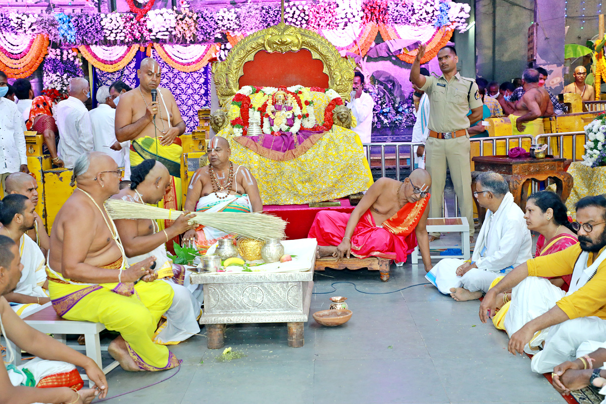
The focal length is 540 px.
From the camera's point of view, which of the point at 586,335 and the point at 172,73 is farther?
the point at 172,73

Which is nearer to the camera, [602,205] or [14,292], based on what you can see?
[602,205]

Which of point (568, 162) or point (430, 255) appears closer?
point (430, 255)

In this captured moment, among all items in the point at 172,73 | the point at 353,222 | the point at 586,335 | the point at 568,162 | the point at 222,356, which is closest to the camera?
the point at 586,335

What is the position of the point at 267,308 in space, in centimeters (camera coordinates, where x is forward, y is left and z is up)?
(385, 26, -76)

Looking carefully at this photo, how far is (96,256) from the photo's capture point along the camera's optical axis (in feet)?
11.0

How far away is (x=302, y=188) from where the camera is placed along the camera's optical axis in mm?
6801

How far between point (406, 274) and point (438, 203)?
1.59 m

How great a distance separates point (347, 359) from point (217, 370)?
2.80 feet

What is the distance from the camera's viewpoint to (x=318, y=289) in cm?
521

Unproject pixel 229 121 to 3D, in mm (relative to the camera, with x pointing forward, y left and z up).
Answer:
(7527, 1038, 1123)

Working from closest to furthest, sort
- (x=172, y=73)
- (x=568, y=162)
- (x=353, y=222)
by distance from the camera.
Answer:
(x=353, y=222), (x=568, y=162), (x=172, y=73)

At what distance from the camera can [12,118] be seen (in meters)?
6.69

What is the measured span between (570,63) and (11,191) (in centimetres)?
1249

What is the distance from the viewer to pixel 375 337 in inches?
154

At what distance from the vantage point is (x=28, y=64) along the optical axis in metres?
12.4

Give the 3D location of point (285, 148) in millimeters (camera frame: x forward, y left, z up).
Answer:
(7117, 231, 706)

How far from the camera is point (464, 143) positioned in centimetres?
673

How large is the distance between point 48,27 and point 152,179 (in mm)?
10202

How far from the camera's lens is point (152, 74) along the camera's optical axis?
552 centimetres

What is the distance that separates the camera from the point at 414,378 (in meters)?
3.22

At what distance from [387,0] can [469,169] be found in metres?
6.73

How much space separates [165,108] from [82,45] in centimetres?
761
